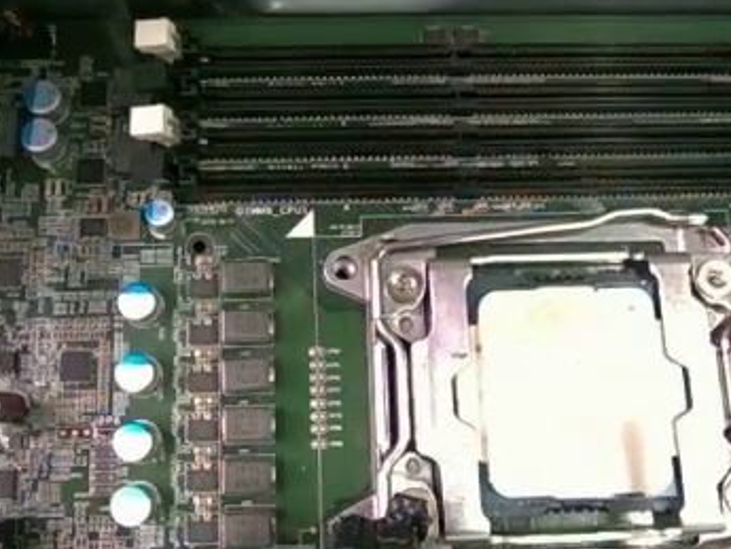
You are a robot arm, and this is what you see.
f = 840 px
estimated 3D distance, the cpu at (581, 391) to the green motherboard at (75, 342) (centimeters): 11
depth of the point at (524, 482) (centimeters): 18
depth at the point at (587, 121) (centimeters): 20
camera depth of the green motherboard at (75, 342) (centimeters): 18
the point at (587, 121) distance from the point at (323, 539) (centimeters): 11
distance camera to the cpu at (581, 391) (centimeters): 18
